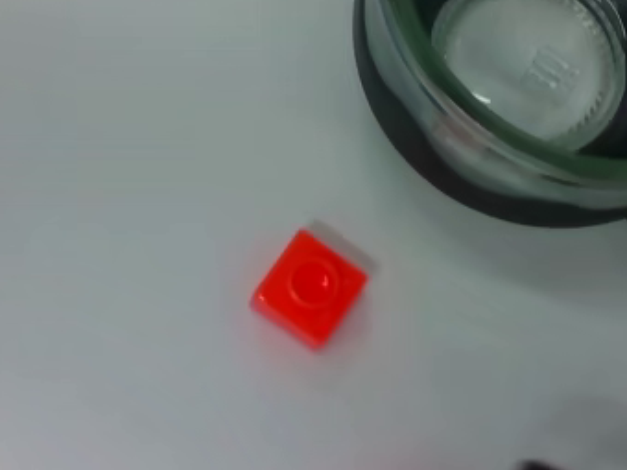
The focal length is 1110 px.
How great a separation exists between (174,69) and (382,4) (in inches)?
2.27

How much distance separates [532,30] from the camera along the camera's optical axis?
0.225m

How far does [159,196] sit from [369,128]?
0.043 metres

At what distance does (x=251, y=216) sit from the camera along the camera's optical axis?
0.210 m

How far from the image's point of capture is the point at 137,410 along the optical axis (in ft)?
0.654

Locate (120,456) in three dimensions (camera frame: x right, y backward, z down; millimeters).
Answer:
(-34, -197, 39)

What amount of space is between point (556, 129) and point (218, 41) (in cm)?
6.9

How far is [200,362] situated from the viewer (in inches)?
7.97

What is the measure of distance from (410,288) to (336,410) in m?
0.027

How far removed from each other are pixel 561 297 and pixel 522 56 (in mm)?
49

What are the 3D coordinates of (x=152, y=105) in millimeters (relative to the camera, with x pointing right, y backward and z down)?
(-31, -213, -25)

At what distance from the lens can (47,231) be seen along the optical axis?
205 millimetres

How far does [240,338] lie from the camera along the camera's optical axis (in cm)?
20.4

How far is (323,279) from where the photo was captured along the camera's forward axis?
0.200 metres

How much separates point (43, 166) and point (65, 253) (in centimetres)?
1.7

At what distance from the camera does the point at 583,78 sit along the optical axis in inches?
8.82

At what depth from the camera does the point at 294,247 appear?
0.200 metres

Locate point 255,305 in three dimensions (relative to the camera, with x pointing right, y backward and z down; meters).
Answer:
(-0.010, -0.200, 0.013)
